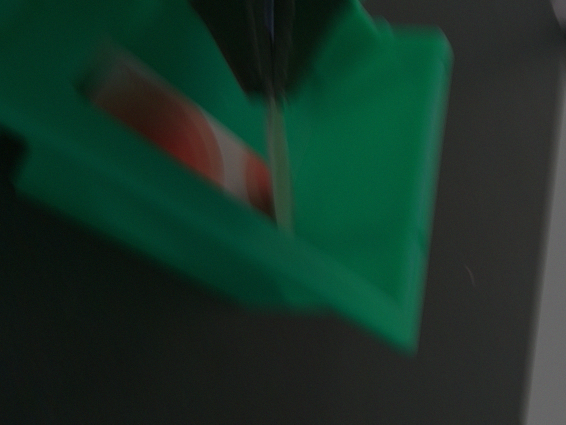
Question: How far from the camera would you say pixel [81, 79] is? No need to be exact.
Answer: About 65 millimeters.

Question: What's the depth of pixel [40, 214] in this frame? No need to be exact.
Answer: About 122 millimeters.

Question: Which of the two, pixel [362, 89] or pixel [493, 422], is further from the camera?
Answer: Pixel [493, 422].

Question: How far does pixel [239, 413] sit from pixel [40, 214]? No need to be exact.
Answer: About 109 millimeters.

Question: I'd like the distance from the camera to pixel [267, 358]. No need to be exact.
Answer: About 171 millimeters.

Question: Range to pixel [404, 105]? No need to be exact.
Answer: About 159 millimeters.

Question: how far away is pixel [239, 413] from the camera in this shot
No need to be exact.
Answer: About 158 millimeters.

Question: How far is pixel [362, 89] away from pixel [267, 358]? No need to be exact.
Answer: About 137 millimeters.

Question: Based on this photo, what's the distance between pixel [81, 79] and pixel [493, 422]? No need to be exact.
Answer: About 369 millimeters.

